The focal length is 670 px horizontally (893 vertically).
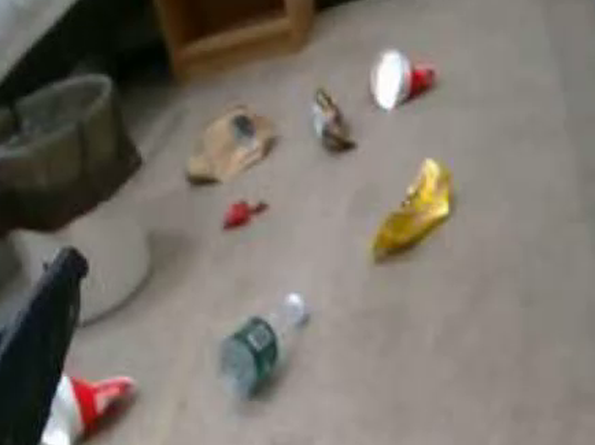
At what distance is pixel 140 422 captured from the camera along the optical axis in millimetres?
915

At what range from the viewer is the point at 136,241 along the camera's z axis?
1188 mm

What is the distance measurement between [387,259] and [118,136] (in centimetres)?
46.4

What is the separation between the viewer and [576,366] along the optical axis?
0.756 meters

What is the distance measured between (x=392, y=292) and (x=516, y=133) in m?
0.419

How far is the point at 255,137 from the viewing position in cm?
148.5

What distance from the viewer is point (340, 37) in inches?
77.45

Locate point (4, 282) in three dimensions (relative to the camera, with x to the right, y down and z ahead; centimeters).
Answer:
(-59.6, 9.5, 139.3)

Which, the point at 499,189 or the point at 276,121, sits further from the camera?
the point at 276,121

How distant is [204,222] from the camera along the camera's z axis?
1.327 metres

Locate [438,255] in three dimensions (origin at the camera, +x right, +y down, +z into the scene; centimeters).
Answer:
(21.2, 3.9, 100.9)

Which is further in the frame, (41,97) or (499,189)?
(41,97)

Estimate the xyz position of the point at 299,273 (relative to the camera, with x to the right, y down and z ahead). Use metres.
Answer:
(0.005, 0.064, 1.088)

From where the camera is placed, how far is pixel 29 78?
153.8cm

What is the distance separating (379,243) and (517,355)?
288 millimetres

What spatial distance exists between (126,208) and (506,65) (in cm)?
84.2

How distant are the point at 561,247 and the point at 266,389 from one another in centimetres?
43.8

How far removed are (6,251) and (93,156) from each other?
441 mm

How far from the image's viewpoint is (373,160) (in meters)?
1.316

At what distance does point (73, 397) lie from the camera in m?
0.897

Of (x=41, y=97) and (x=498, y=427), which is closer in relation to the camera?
(x=498, y=427)

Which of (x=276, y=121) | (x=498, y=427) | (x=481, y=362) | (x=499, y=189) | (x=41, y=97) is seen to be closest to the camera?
(x=498, y=427)

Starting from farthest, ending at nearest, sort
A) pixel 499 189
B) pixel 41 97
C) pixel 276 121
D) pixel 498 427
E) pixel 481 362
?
pixel 276 121 > pixel 41 97 > pixel 499 189 > pixel 481 362 > pixel 498 427
